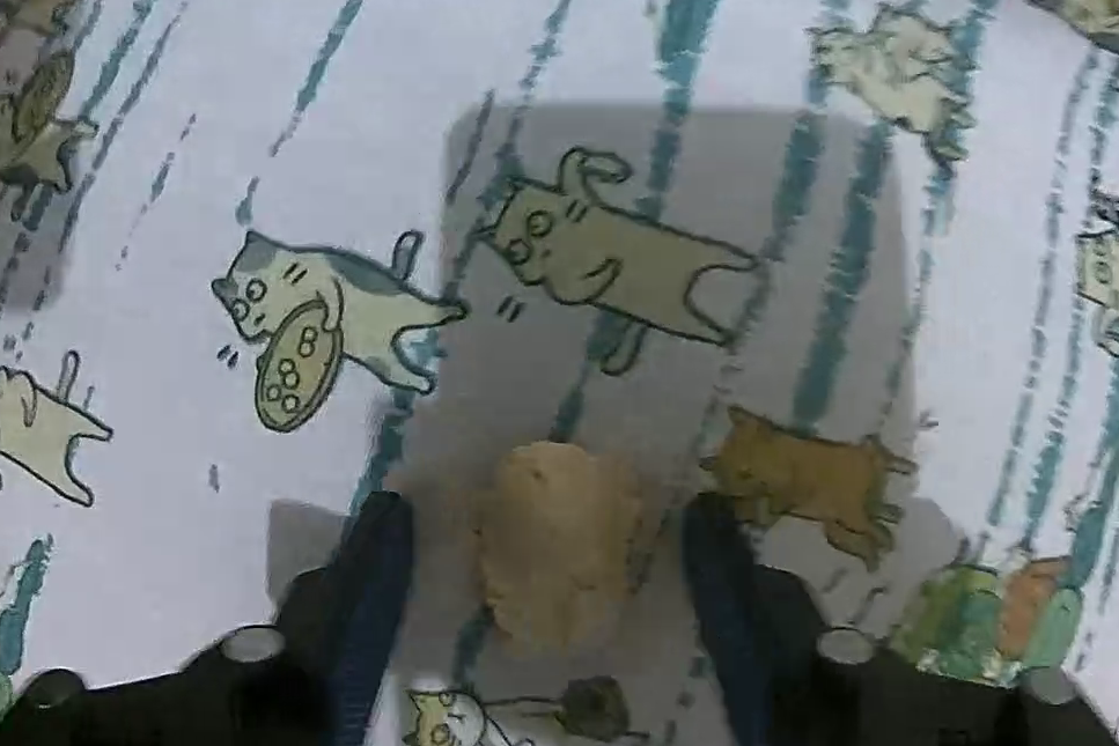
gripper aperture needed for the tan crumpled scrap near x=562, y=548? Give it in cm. 2.8 centimeters
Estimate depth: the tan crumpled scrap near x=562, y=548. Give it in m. 0.115 meters
